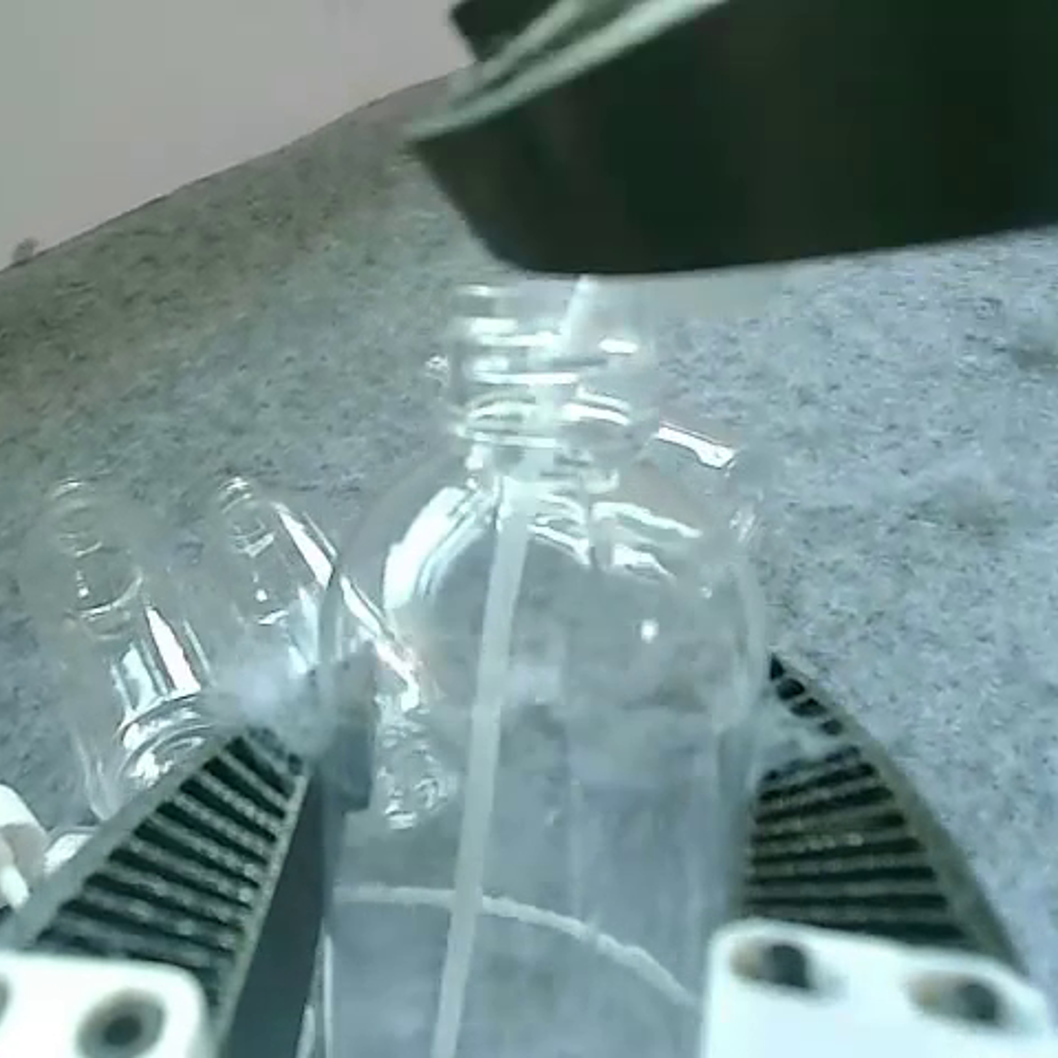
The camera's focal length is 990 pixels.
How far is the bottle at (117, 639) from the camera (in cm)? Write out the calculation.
Physical span ≈ 4.9 cm
Edges: (48, 661), (223, 606)
Span in pixels = √((223 − 48)² + (661 − 606)²) = 183 px
Distance from the camera = focal length × physical span / span in pixels = 990 × 4.9 / 183 = 26.5 cm
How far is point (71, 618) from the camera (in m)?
0.287
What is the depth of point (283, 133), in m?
0.527
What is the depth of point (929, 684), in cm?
23.7
